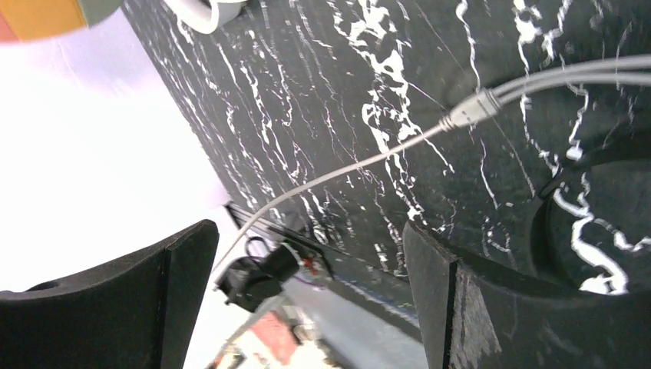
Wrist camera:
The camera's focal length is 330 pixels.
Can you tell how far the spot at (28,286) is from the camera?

The spot at (28,286) lies at roughly 651 millimetres from the camera.

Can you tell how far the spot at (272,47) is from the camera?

The spot at (272,47) lies at roughly 333 millimetres from the camera.

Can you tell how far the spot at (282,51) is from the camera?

The spot at (282,51) lies at roughly 323 millimetres from the camera.

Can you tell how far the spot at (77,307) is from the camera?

The spot at (77,307) lies at roughly 65 millimetres from the camera.

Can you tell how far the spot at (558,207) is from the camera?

The spot at (558,207) lies at roughly 200 millimetres from the camera.

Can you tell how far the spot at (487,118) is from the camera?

The spot at (487,118) lies at roughly 203 millimetres from the camera.

